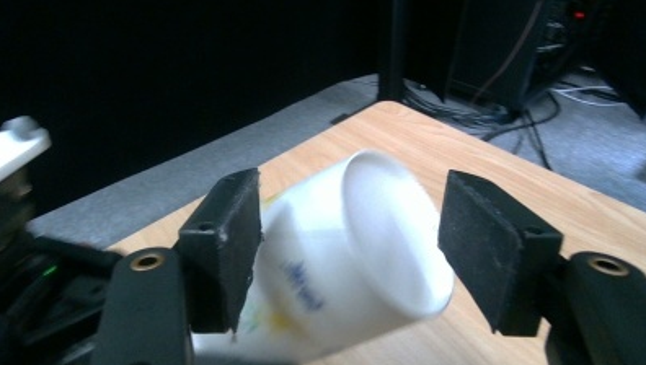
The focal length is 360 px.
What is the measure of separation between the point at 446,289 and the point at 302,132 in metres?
1.374

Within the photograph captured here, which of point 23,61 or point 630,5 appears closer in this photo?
point 23,61

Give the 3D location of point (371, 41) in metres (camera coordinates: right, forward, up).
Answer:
(0.204, 1.504, 0.601)

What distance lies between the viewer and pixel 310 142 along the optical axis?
52.0cm

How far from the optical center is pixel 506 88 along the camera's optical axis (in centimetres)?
146.1

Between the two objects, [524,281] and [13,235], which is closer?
[524,281]

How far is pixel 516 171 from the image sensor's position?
17.39 inches

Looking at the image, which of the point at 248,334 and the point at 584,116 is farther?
the point at 584,116

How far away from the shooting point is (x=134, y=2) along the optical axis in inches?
37.35

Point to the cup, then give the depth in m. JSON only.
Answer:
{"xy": [354, 237], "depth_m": 0.114}

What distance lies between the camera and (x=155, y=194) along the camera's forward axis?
1248 mm

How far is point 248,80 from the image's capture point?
1275 millimetres

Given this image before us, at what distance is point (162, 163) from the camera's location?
52.99 inches

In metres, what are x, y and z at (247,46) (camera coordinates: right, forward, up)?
(-0.261, 1.206, 0.468)

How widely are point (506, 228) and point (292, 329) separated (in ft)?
0.258

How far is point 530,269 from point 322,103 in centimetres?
161.0

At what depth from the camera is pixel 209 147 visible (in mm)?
1427

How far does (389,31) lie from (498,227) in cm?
143.3
